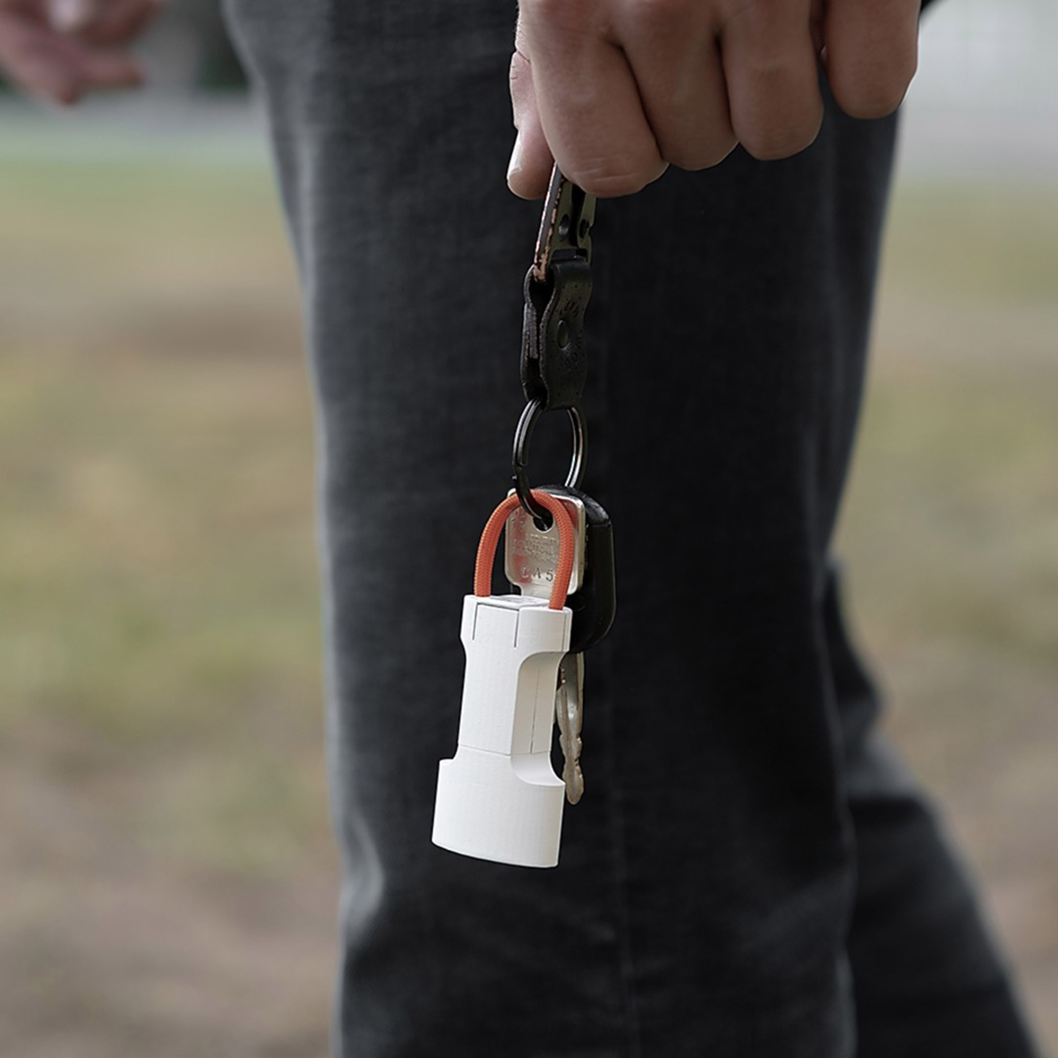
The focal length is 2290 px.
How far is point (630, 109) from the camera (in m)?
0.424
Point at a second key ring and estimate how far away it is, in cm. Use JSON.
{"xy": [524, 458], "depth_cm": 43.4}
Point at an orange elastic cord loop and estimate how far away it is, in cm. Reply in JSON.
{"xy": [494, 539], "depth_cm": 44.4}
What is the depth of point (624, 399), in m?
0.502
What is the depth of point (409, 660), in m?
0.514
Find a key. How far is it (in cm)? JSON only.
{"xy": [583, 603], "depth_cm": 43.8}
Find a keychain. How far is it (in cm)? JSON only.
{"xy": [549, 585], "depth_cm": 44.6}
